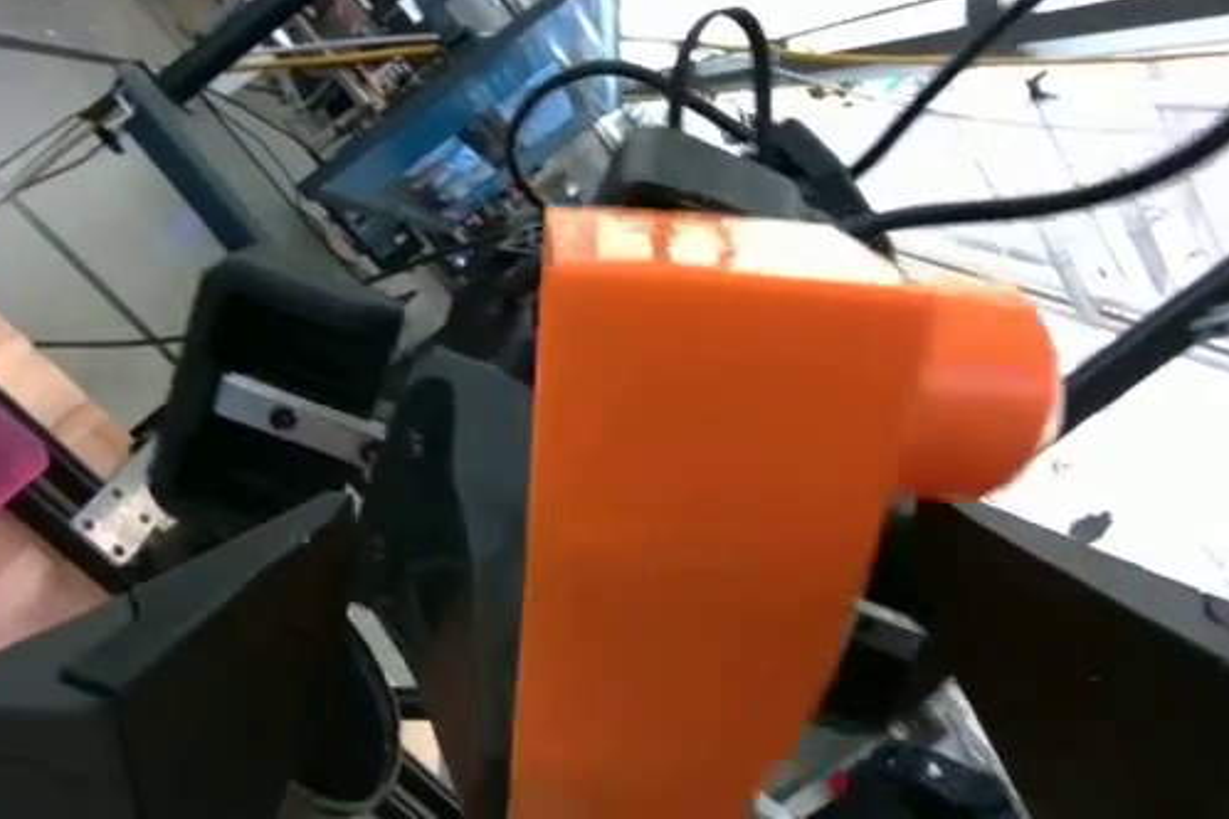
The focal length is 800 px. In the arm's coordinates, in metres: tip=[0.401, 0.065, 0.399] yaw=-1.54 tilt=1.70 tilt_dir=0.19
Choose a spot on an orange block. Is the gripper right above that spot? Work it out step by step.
Orange block: pixel (724, 499)
Where the gripper would land: (470, 654)
Error right in the image ≈ -0.003 m
Error up in the image ≈ -0.020 m (as if seen from straight overhead; perspective puts the point's pixel above the landing spot)
Image right, in the arm's axes = (cos(yaw), sin(yaw)) = (cos(-1.54), sin(-1.54)) = (0.031, -1.000)
Image up, in the arm's axes = (-sin(yaw), cos(yaw)) = (1.000, 0.031)
Move = error right × image right + error up × image up = -0.003 × (0.031, -1.000) + (-0.020) × (1.000, 0.031) = (-0.020, 0.002) m
Goal = tip + move = (0.401, 0.065) + (-0.020, 0.002) = (0.381, 0.067) m
Distance to move = √((-0.020)² + 0.002²) = 0.02010 m
Lined up (within 0.02 m)? 0.02010 ≥ 0.02, so no
